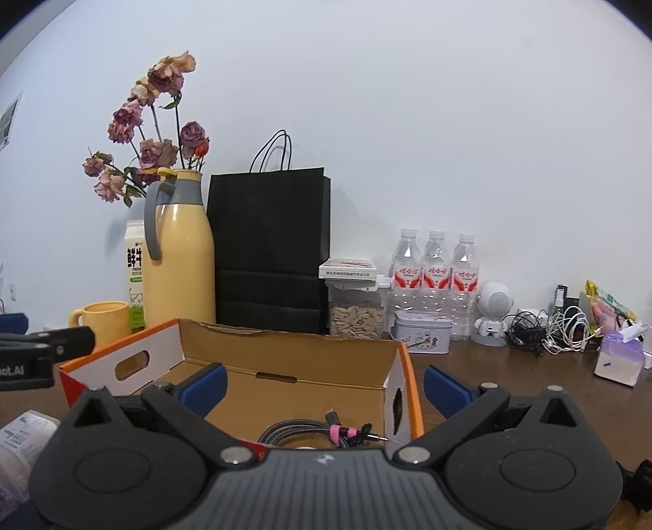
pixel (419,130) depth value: 583 millimeters
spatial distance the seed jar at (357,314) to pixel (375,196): 266 millimeters
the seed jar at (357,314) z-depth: 538 millimeters
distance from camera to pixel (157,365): 363 millimeters
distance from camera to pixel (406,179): 609 millimeters
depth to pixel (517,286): 606 millimeters
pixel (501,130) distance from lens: 549 millimeters
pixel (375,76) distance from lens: 572 millimeters
